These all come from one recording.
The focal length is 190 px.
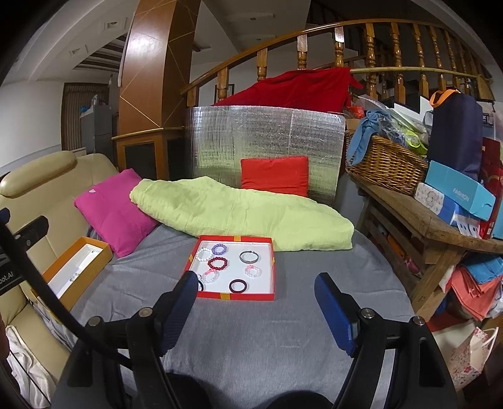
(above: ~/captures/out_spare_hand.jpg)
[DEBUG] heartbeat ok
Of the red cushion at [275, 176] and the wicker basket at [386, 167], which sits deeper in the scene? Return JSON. {"estimate": "red cushion"}
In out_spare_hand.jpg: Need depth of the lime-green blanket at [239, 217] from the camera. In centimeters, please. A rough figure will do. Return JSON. {"estimate_cm": 72}
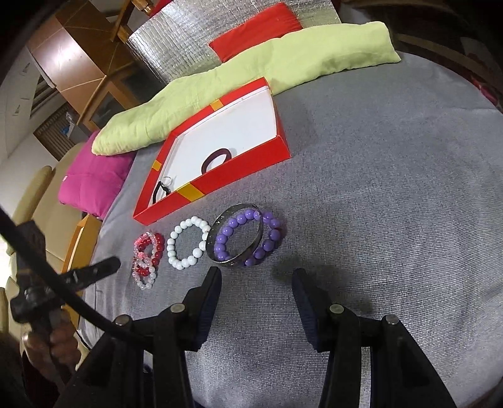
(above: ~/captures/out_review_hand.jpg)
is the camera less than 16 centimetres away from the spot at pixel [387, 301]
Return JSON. {"estimate": true}
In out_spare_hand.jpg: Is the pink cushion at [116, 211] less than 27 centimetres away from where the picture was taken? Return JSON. {"estimate": false}
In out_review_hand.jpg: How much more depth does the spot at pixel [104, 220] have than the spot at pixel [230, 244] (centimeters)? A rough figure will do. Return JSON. {"estimate_cm": 27}
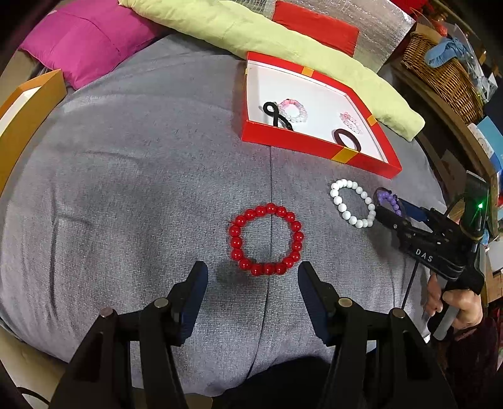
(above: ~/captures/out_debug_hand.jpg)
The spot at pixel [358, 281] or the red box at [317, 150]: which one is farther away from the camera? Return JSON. {"estimate": "red box at [317, 150]"}
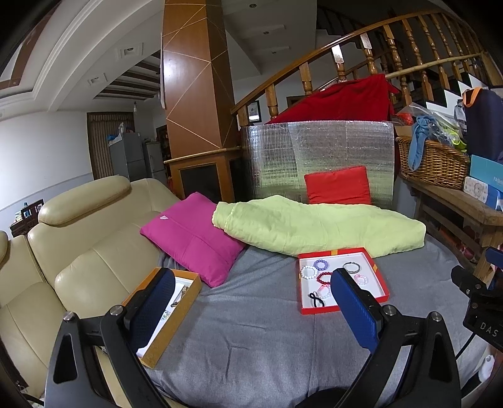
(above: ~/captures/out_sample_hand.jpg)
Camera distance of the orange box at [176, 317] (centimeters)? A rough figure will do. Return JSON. {"estimate_cm": 48}
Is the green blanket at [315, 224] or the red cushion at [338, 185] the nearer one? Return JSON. {"estimate": "green blanket"}
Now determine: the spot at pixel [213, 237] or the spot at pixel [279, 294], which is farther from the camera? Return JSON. {"estimate": "spot at pixel [213, 237]"}
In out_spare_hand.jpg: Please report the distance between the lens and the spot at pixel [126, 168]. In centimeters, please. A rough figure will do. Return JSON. {"estimate_cm": 108}
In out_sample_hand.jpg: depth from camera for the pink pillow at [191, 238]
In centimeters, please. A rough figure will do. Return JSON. {"estimate_cm": 70}
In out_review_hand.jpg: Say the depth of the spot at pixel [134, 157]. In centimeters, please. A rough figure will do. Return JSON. {"estimate_cm": 54}
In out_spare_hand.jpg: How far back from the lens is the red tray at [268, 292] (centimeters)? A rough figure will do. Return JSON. {"estimate_cm": 50}
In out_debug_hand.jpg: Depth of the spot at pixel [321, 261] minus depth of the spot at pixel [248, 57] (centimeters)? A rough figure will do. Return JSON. {"estimate_cm": -13}
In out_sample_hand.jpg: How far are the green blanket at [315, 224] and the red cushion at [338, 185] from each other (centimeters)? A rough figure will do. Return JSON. {"estimate_cm": 48}
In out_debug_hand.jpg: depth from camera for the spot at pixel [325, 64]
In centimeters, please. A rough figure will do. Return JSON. {"estimate_cm": 32}
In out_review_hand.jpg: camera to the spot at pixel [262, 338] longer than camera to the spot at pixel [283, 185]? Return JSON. {"estimate": false}
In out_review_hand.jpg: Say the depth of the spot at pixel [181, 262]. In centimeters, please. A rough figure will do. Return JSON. {"estimate_cm": 18}
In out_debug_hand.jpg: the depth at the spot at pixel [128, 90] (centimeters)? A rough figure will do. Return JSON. {"estimate_cm": 19}
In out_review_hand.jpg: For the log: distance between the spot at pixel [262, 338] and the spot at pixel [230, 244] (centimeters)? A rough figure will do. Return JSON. {"estimate_cm": 9}
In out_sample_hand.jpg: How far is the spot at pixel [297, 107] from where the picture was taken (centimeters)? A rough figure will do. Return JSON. {"estimate_cm": 106}
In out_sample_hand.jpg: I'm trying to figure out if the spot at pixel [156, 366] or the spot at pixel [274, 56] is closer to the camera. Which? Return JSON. {"estimate": "spot at pixel [156, 366]"}
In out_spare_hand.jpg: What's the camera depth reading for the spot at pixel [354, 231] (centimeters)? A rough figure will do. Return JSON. {"estimate_cm": 83}
